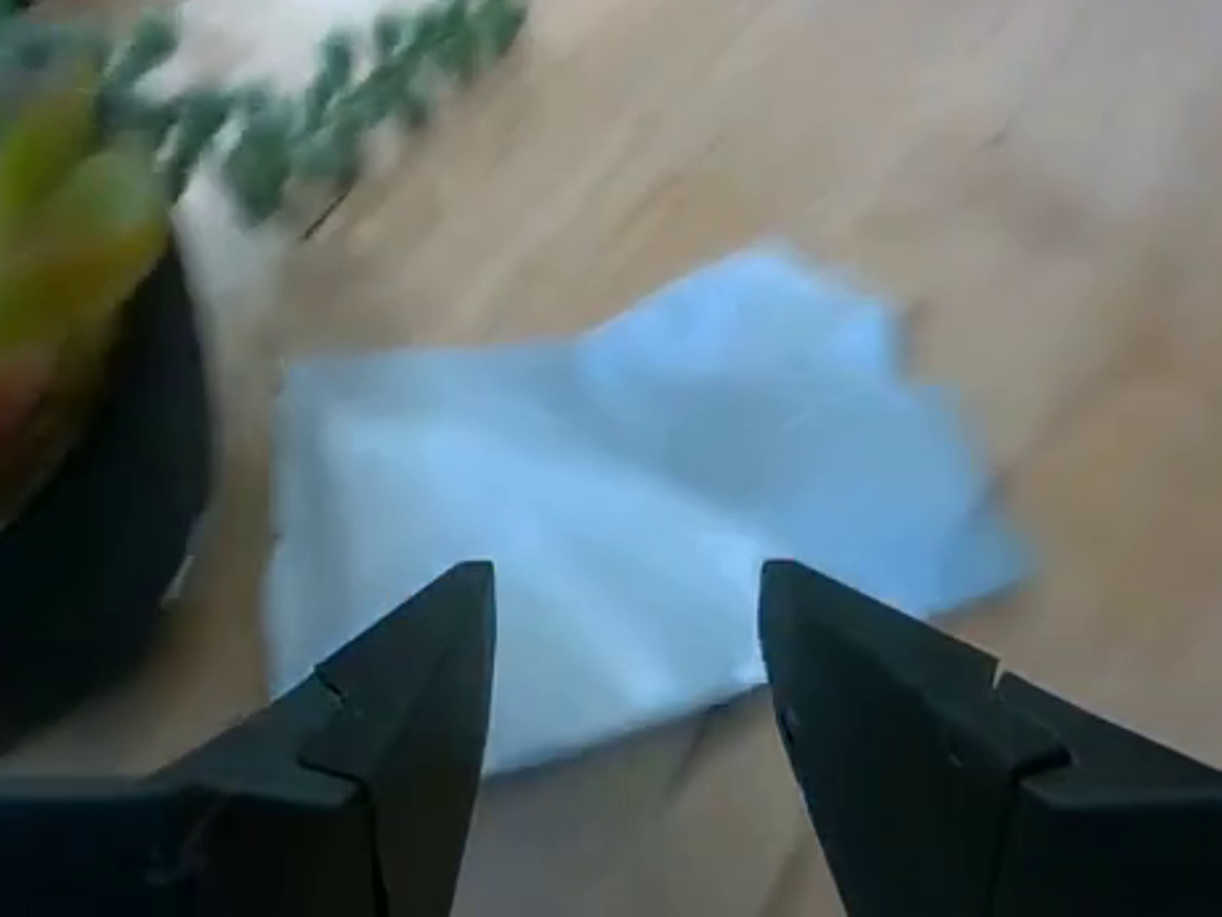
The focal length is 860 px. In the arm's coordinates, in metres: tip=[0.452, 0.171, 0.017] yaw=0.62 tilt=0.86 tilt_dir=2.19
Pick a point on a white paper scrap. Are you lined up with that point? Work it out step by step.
White paper scrap: at (617, 503)
Spot straight below the gripper: (622, 604)
Error right in the picture ≈ -0.001 m
Error up in the picture ≈ 0.014 m
Picture right, in the arm's axes = (cos(yaw), sin(yaw)) = (cos(0.62), sin(0.62)) = (0.814, 0.581)
Picture up, in the arm's axes = (-sin(yaw), cos(yaw)) = (-0.581, 0.814)
Move = error right × picture right + error up × picture up = -0.001 × (0.814, 0.581) + 0.014 × (-0.581, 0.814) = (-0.009, 0.011) m
New position = tip + move = (0.452, 0.171) + (-0.009, 0.011) = (0.443, 0.182) m
Distance to move = √((-0.009)² + 0.011²) = 0.014 m
Lined up (within 0.02 m)? 0.014 < 0.02, so yes
